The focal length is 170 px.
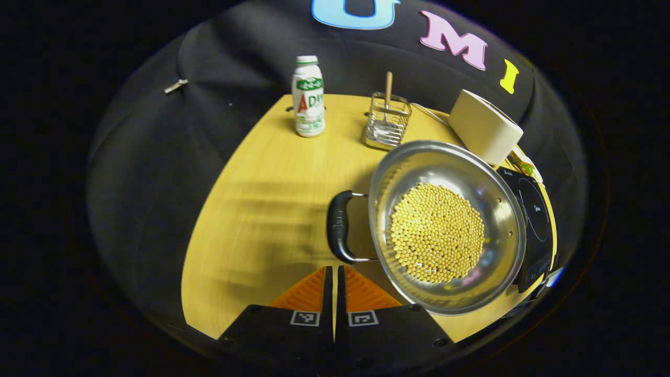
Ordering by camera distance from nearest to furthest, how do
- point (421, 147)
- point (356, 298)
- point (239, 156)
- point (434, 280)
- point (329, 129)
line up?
point (356, 298), point (434, 280), point (421, 147), point (239, 156), point (329, 129)

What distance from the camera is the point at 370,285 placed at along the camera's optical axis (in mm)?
100

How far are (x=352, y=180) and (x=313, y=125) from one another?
0.15 m

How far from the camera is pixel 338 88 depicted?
0.53 meters

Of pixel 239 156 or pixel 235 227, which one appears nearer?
pixel 235 227

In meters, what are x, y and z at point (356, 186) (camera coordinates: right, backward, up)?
(0.034, -0.263, 0.010)

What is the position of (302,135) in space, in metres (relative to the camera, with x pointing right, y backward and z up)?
(-0.068, -0.329, 0.134)

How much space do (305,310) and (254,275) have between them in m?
0.13

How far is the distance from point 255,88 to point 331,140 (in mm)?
468

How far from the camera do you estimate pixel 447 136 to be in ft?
1.26

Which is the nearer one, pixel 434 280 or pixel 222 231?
pixel 434 280

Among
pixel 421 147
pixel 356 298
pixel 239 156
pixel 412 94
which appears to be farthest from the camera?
pixel 412 94

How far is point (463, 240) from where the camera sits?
0.20 meters

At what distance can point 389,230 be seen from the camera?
0.695ft

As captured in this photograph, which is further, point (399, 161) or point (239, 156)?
point (239, 156)

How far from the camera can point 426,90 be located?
0.48 meters

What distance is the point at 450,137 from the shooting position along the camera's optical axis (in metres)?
0.38

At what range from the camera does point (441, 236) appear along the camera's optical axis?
205 millimetres

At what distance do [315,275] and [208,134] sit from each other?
73.5cm

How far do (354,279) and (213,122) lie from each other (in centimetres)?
76.7

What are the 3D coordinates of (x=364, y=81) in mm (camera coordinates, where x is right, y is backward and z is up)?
(114, -500, 473)

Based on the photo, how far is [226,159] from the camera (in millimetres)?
647

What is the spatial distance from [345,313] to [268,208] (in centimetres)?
19.6
